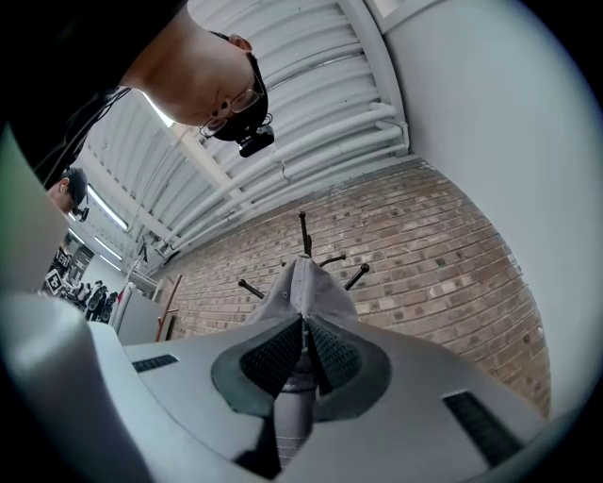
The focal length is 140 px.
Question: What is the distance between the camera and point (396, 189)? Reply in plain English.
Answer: It's roughly 869 mm from the lens.

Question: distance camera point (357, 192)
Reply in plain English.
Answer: I'd estimate 1021 mm.

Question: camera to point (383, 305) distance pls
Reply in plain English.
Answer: Roughly 521 mm from the viewpoint.

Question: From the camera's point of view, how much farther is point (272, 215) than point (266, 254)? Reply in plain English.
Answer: Point (272, 215) is farther by 319 mm.

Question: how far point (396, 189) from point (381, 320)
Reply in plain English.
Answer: The distance is about 866 mm.

